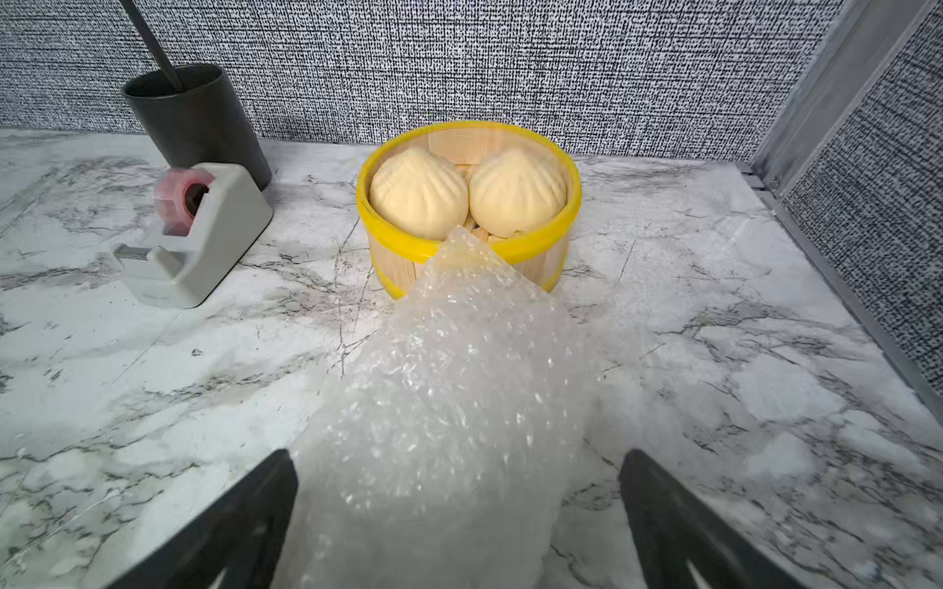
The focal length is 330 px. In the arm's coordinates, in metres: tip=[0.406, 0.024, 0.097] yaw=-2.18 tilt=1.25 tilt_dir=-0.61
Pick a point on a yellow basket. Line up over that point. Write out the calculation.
Yellow basket: at (392, 236)
Where the gripper would land: (463, 538)
Gap right in the image ~ -0.042 m
Gap up in the image ~ 0.133 m
Image right, in the arm's axes = (cos(yaw), sin(yaw)) = (cos(-2.18), sin(-2.18)) = (-0.572, -0.820)
Image up, in the arm's axes = (-sin(yaw), cos(yaw)) = (0.820, -0.572)
Move = gap right * image right + gap up * image up = -0.042 * (-0.572, -0.820) + 0.133 * (0.820, -0.572) = (0.133, -0.042) m
Goal = tip + move = (0.406, 0.024) + (0.133, -0.042) = (0.539, -0.018) m
Distance to move = sqrt(0.133**2 + (-0.042)**2) = 0.139 m
Lined up already (within 0.02 m)? 0.139 >= 0.02, so no
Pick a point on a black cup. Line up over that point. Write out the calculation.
Black cup: at (200, 122)
Where the gripper would land: (463, 538)
Gap right in the image ~ -0.223 m
Gap up in the image ~ 0.257 m
Image right, in the arm's axes = (cos(yaw), sin(yaw)) = (cos(-2.18), sin(-2.18)) = (-0.572, -0.820)
Image up, in the arm's axes = (-sin(yaw), cos(yaw)) = (0.820, -0.572)
Move = gap right * image right + gap up * image up = -0.223 * (-0.572, -0.820) + 0.257 * (0.820, -0.572) = (0.338, 0.036) m
Goal = tip + move = (0.406, 0.024) + (0.338, 0.036) = (0.744, 0.060) m
Distance to move = sqrt(0.338**2 + 0.036**2) = 0.340 m
Lined up already (within 0.02 m)? 0.340 >= 0.02, so no
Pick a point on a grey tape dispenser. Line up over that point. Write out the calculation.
Grey tape dispenser: at (193, 239)
Where the gripper would land: (463, 538)
Gap right in the image ~ -0.201 m
Gap up in the image ~ 0.164 m
Image right, in the arm's axes = (cos(yaw), sin(yaw)) = (cos(-2.18), sin(-2.18)) = (-0.572, -0.820)
Image up, in the arm's axes = (-sin(yaw), cos(yaw)) = (0.820, -0.572)
Move = gap right * image right + gap up * image up = -0.201 * (-0.572, -0.820) + 0.164 * (0.820, -0.572) = (0.249, 0.071) m
Goal = tip + move = (0.406, 0.024) + (0.249, 0.071) = (0.655, 0.095) m
Distance to move = sqrt(0.249**2 + 0.071**2) = 0.259 m
Lined up already (within 0.02 m)? 0.259 >= 0.02, so no
